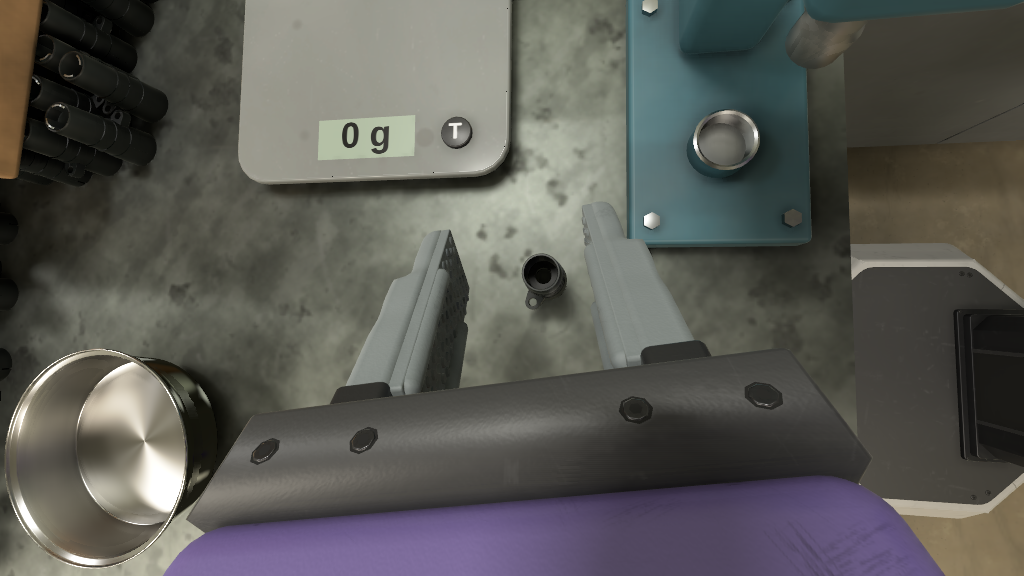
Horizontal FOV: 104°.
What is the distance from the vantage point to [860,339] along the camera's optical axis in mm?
701

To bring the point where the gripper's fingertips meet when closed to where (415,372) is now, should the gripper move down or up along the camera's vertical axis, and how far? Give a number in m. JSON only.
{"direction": "down", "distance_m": 0.034}

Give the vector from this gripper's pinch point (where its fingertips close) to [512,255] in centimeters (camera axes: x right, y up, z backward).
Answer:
(-0.3, 0.5, -8.5)

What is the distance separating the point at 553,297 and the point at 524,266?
0.041 m

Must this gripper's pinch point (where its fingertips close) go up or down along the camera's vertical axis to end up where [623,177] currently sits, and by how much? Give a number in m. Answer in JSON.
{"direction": "up", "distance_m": 0.049}

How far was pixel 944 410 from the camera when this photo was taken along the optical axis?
0.677 meters

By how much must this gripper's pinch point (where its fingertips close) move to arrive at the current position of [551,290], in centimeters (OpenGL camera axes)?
(1.5, -1.6, -4.1)

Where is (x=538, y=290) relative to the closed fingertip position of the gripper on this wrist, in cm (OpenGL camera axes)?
(0.9, -1.6, -3.5)

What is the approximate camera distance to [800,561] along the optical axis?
0.041 meters

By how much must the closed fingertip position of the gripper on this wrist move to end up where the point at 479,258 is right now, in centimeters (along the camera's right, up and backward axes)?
(-2.3, 0.3, -8.8)

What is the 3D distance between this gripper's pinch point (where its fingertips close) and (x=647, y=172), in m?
0.105

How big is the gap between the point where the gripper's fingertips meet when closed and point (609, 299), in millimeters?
62

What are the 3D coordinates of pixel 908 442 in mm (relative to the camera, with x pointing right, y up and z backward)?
(672, -262, -682)

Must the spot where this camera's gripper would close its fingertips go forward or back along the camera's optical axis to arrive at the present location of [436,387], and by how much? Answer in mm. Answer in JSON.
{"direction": "back", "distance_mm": 44}

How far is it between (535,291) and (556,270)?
2.1 cm

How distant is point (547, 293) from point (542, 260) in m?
0.017

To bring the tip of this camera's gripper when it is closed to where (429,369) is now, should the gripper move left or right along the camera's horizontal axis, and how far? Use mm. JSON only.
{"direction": "left", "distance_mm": 25}

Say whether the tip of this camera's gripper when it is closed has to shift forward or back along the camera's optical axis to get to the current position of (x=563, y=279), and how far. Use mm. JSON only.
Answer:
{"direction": "forward", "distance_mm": 56}

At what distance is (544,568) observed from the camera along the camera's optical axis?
0.147 feet

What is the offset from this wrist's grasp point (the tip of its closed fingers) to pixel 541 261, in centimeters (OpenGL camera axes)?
(1.1, -0.1, -5.4)
